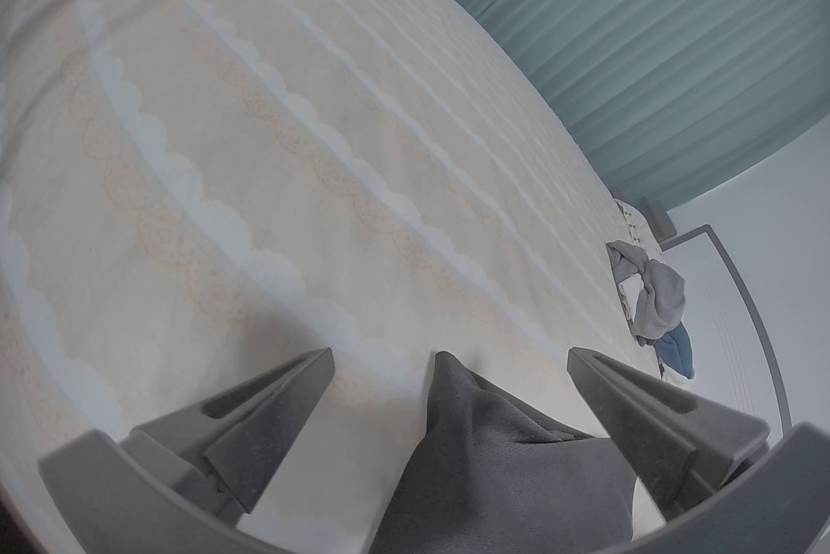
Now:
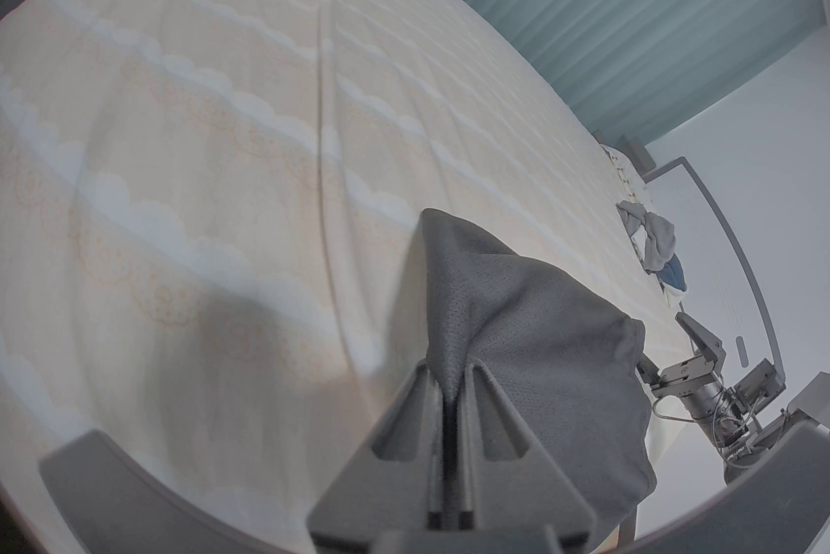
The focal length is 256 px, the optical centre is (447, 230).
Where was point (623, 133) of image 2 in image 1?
[644, 195]
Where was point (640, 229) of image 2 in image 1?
[634, 277]
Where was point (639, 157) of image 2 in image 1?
[659, 223]
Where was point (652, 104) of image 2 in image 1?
[679, 164]
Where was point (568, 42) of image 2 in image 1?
[590, 83]
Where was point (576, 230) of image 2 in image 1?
[434, 172]
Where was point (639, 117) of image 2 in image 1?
[663, 177]
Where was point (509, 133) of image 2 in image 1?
[371, 40]
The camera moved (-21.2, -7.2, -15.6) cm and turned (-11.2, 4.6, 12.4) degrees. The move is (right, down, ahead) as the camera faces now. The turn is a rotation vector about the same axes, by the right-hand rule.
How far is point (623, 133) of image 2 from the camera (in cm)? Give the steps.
In image 1: (644, 195)
Lens distortion: too large to triangulate
Estimated depth ~ 160.6 cm
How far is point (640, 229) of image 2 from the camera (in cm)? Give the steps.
In image 1: (634, 277)
Lens distortion: too large to triangulate
Estimated depth ~ 63.6 cm
